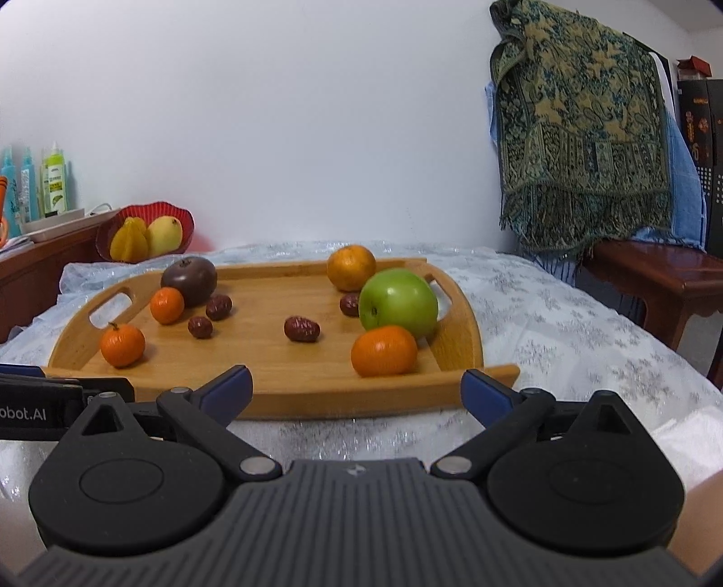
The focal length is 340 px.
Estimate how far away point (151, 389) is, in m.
0.176
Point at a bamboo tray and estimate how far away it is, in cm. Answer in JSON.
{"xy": [292, 394], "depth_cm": 18.0}
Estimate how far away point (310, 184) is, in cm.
71.3
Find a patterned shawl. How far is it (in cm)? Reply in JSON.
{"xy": [581, 106], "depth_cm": 58.0}
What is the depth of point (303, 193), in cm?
71.9
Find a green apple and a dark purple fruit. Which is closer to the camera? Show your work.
Green apple: at (395, 296), depth ≈ 23.1 cm
Dark purple fruit: at (299, 328), depth ≈ 25.8 cm
Compare the depths: 23.1 < 25.8
Closer to the camera: green apple
